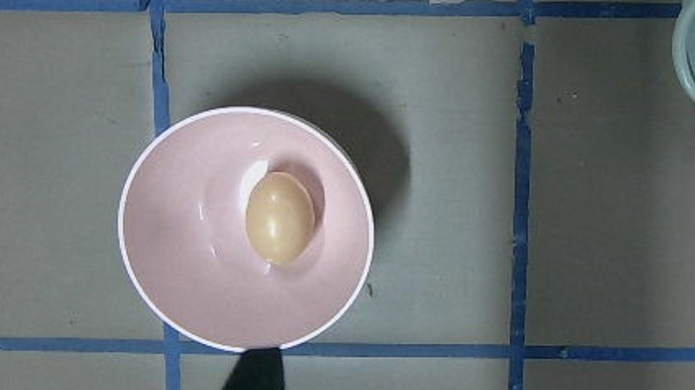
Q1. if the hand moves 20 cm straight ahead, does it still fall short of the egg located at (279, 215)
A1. yep

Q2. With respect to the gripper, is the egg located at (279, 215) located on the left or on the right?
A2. left

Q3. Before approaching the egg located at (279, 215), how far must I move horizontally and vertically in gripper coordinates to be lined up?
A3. left: 12.2 cm, down: 5.5 cm

